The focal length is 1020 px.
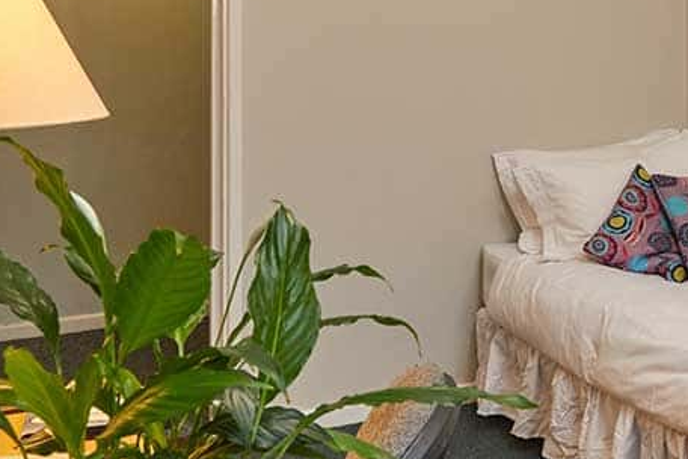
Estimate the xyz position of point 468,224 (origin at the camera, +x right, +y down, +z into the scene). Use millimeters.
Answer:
(464, -19, 3809)

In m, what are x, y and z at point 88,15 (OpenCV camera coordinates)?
(-1.20, -1.02, 5.04)

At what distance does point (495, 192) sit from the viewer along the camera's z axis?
3.82 m

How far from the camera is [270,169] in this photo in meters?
3.58

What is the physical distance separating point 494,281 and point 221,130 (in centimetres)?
108

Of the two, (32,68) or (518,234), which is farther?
(518,234)

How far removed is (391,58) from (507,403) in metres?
2.74

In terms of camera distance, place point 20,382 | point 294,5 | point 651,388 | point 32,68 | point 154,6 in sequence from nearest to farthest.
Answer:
point 20,382, point 32,68, point 651,388, point 294,5, point 154,6

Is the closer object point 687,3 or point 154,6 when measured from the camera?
point 687,3

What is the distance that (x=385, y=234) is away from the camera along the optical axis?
3.72m

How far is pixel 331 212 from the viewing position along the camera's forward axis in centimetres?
365

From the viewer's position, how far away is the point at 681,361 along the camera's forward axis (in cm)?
258

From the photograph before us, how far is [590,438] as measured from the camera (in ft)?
9.90

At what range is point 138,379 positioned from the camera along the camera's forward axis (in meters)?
0.99

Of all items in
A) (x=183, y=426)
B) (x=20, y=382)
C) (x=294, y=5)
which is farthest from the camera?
(x=294, y=5)

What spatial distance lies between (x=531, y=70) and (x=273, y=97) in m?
0.99

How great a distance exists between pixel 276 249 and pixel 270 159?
258 centimetres

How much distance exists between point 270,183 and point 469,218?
0.76 m

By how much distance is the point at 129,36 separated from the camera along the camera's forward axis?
16.8ft

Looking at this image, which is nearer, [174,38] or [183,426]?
[183,426]

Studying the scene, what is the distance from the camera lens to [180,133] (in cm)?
527

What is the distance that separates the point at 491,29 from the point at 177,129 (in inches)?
80.4

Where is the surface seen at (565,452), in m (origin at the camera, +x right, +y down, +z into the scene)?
(0.69, 0.70, 3.21)
